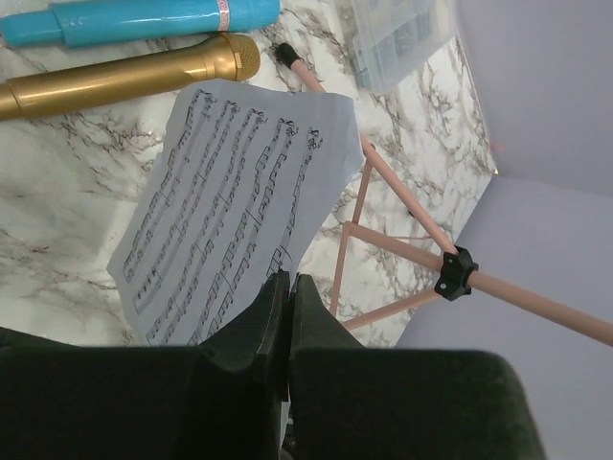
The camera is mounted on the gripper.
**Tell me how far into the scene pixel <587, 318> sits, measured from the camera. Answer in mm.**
Depth: 338 mm.

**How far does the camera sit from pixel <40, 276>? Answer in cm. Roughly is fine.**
About 34 cm from the camera.

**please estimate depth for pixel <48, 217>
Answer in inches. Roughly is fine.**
Roughly 13 in.

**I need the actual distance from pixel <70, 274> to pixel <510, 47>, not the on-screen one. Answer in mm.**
742 mm

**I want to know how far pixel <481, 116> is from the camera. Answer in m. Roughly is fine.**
Looks like 0.82 m.

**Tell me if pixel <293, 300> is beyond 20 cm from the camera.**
no

